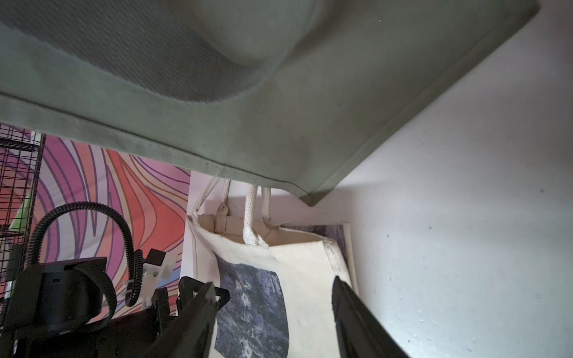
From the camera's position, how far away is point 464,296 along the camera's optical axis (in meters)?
0.16

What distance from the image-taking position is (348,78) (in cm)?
13.6

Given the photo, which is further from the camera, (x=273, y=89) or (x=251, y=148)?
(x=251, y=148)

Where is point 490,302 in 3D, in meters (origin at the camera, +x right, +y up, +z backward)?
(0.163, -0.087, -0.153)

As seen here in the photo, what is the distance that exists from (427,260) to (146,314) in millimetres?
331

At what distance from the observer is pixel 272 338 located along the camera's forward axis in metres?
0.28

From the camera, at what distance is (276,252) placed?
0.23m

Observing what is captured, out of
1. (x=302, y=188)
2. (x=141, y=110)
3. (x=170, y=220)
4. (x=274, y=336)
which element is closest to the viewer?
(x=141, y=110)

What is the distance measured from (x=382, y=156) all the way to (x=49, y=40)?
0.793 ft

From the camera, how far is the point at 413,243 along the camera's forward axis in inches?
7.45

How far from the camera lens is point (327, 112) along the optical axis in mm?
157

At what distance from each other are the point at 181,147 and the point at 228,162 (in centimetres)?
3.6

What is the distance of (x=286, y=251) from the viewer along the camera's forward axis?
0.715 feet

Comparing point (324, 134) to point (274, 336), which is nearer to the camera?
point (324, 134)

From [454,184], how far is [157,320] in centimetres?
36.1

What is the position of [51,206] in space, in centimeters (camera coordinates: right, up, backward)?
(-45.1, -5.2, -40.0)

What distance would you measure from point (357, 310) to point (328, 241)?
0.12 metres

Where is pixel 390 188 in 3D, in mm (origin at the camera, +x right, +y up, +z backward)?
(117, -9, -208)

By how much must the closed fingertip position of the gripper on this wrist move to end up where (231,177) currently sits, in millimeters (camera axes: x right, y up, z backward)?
(-39, 51, -74)

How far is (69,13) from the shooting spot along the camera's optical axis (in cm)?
6.4

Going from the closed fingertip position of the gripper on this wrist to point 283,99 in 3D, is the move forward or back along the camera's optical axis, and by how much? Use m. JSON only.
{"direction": "forward", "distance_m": 0.035}

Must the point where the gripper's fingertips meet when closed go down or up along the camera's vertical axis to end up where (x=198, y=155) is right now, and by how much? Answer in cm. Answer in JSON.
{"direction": "up", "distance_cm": 6.6}

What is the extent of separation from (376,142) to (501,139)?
92 millimetres

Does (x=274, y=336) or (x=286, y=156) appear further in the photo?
(x=274, y=336)

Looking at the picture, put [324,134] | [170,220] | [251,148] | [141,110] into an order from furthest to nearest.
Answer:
[170,220], [324,134], [251,148], [141,110]

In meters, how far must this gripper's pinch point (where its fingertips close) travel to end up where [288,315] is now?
0.21

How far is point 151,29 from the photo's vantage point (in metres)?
0.08
